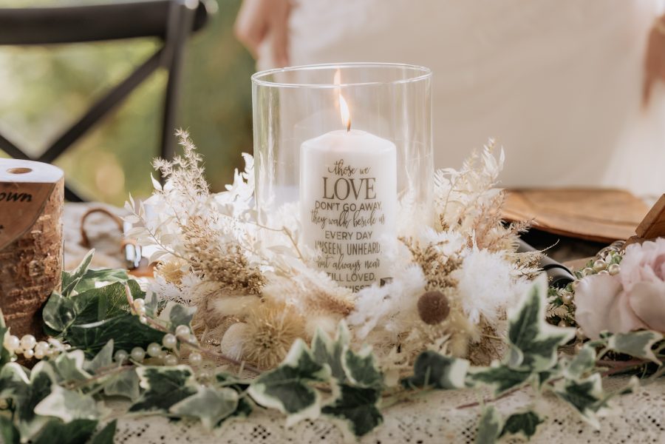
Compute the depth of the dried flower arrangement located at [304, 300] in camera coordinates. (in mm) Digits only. 788
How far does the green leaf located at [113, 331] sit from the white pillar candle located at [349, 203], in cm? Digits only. 18.6
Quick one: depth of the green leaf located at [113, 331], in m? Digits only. 0.791
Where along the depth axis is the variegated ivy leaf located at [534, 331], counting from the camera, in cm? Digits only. 71.7
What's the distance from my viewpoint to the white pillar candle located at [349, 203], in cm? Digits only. 82.4
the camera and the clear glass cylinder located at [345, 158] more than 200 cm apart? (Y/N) N
